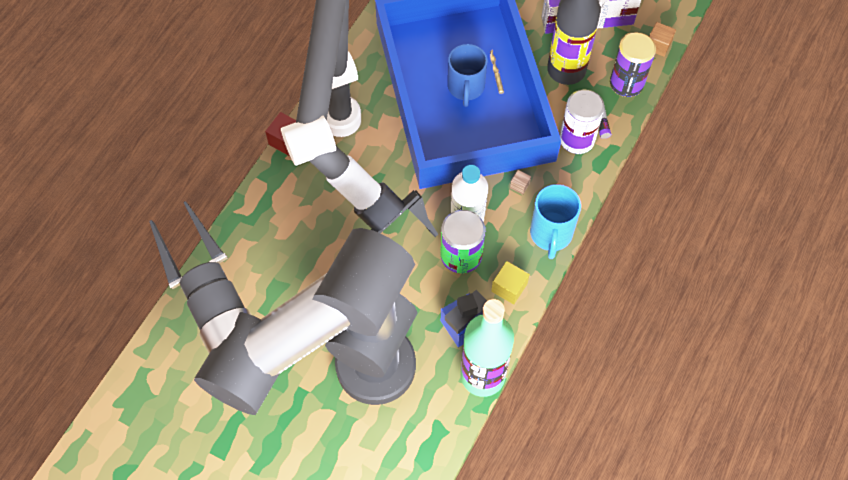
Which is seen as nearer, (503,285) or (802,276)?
(503,285)

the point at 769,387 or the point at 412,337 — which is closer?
the point at 412,337

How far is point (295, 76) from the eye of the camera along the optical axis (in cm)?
307.4

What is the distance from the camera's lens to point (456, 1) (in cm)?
208.4

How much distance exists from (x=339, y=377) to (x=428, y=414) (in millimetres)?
160

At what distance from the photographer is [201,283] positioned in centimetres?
155.0

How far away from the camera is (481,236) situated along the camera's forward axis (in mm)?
1793

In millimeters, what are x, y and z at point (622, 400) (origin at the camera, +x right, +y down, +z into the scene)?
(495, 400, 2666)

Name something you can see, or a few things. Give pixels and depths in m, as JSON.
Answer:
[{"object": "block", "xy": [662, 38], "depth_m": 2.049}]

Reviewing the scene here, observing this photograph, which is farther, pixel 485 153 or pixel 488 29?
pixel 488 29

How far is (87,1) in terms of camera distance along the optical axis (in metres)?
3.186

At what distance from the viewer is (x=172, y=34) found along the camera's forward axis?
123.46 inches

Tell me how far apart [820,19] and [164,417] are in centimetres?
232.6

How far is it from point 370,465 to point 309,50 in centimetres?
67.3

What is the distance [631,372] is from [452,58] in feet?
3.533

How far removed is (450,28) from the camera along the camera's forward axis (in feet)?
6.901

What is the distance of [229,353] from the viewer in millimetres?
1497

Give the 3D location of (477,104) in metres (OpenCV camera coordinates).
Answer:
(0.101, -0.257, 2.029)
